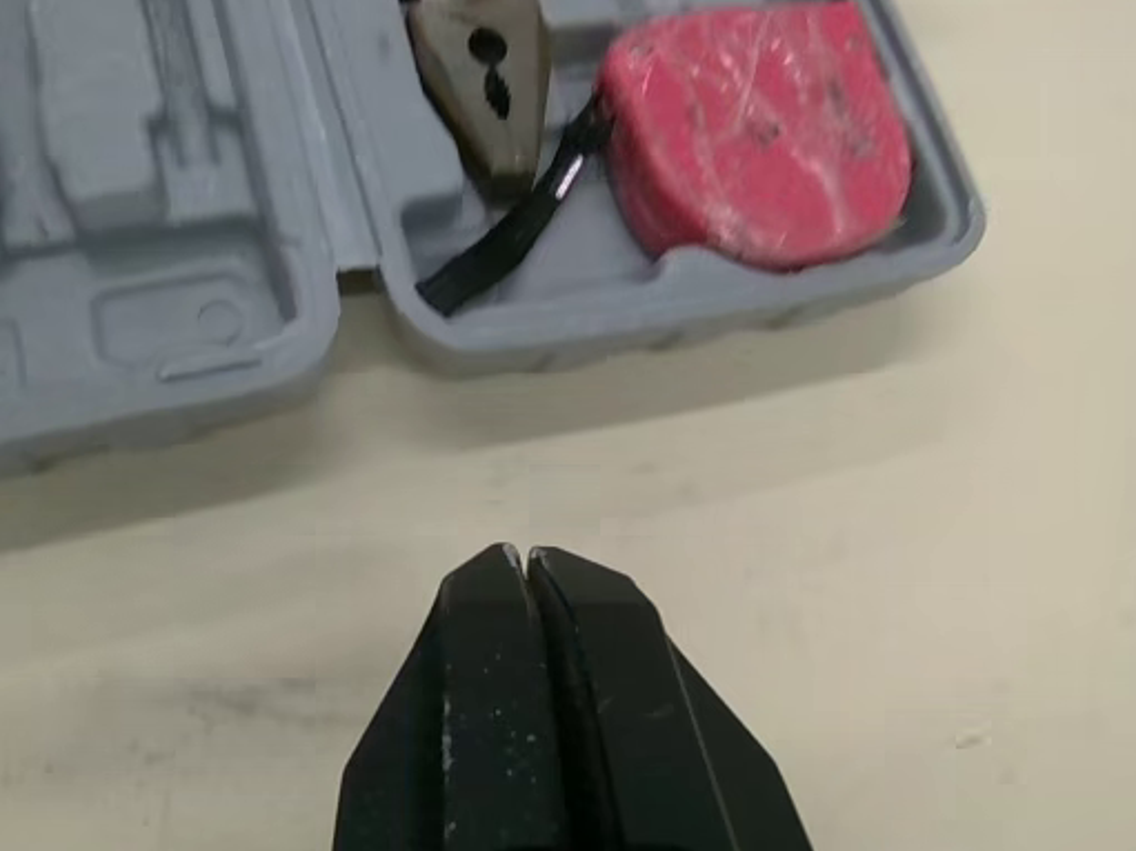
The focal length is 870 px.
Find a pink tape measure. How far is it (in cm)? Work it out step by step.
Pixel: (748, 127)
Edges: (639, 26), (668, 249)
Size in the image = sqrt((668 - 639)**2 + (249 - 26)**2) = 225 px
Physical size ~ 4.4 cm
Depth = focal length * physical size / size in the image = 870 * 4.4 / 225 = 17.0 cm
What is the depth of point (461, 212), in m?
0.167
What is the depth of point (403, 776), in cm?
6.4
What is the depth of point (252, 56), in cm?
15.4
